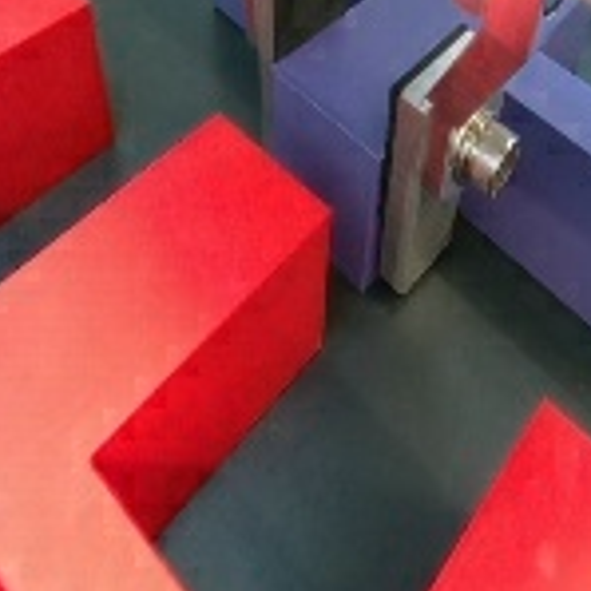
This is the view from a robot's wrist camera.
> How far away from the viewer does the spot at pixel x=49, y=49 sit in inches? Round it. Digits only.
6
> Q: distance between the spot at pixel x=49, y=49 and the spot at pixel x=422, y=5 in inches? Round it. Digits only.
3
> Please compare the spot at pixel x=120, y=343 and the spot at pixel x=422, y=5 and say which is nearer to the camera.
spot at pixel x=120, y=343
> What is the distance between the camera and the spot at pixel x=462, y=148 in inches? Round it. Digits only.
5
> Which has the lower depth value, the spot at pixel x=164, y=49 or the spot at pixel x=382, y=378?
spot at pixel x=382, y=378
